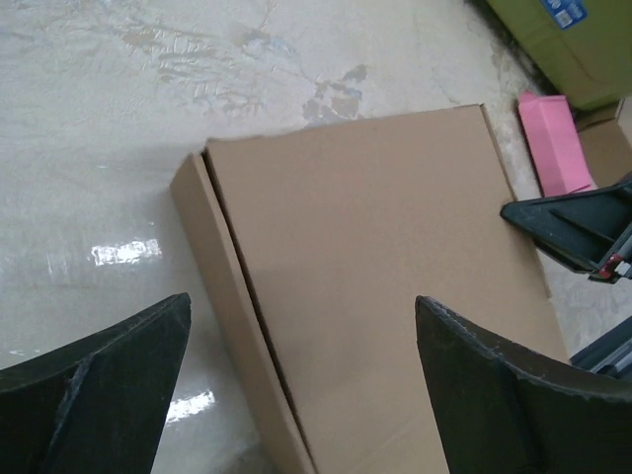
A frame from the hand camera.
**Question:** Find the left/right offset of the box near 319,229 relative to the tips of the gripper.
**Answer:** 0.7 centimetres right, roughly.

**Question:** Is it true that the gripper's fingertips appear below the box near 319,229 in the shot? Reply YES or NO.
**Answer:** YES.

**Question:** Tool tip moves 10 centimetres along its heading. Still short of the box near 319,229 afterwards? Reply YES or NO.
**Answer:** NO

